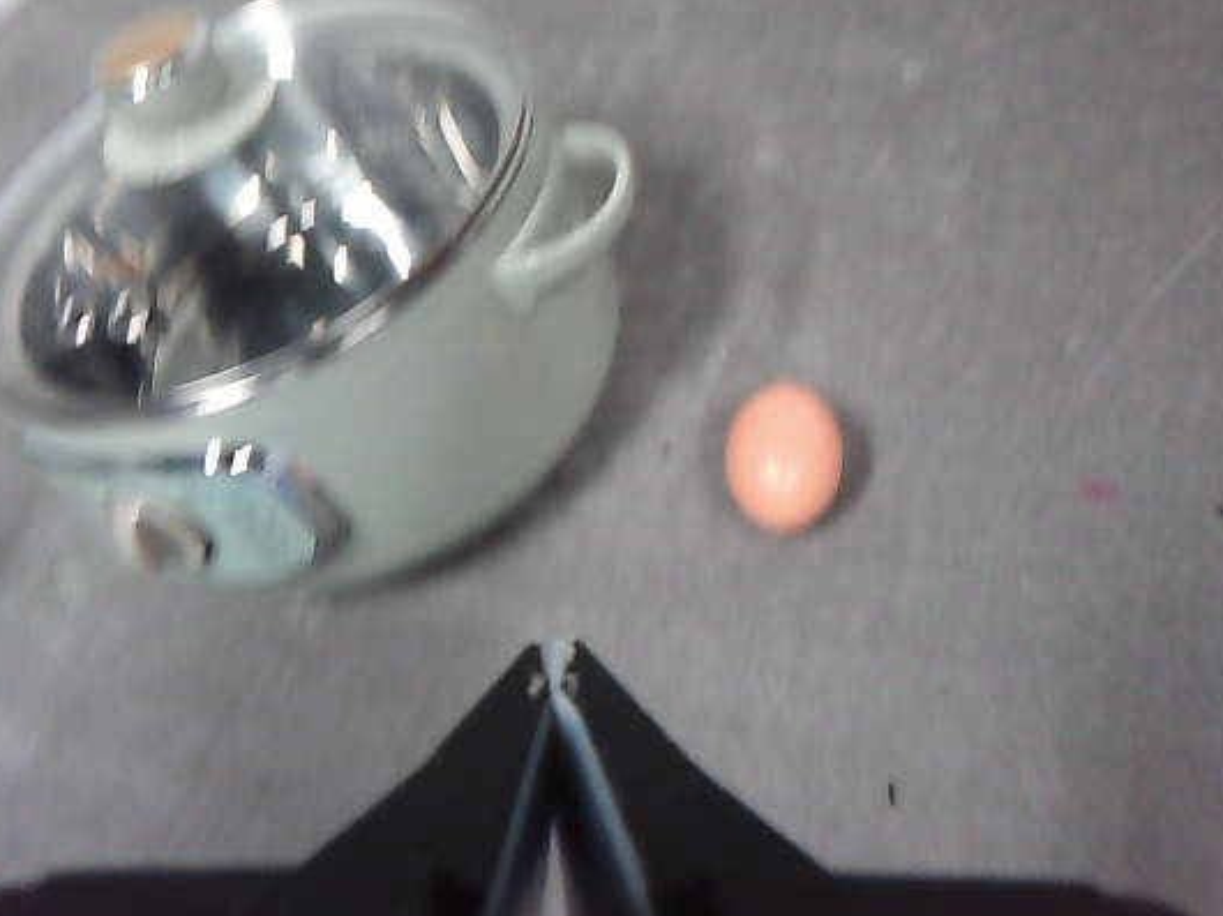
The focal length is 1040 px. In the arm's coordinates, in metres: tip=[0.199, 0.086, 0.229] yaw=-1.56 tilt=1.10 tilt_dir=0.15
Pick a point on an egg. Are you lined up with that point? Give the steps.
Egg: pixel (785, 458)
Going straight down, the gripper lands: below the image
Offset right in the image: about 0.038 m
Offset up in the image: about 0.178 m
Image right, in the arm's axes = (cos(yaw), sin(yaw)) = (cos(-1.56), sin(-1.56)) = (0.011, -1.000)
Image up, in the arm's axes = (-sin(yaw), cos(yaw)) = (1.000, 0.011)
Move = offset right * image right + offset up * image up = 0.038 * (0.011, -1.000) + 0.178 * (1.000, 0.011) = (0.178, -0.036) m
Target = tip + move = (0.199, 0.086) + (0.178, -0.036) = (0.377, 0.050) m
Length of the move = sqrt(0.178^2 + (-0.036)^2) = 0.182 m
Lined up (within 0.02 m)? 0.182 >= 0.02, so no
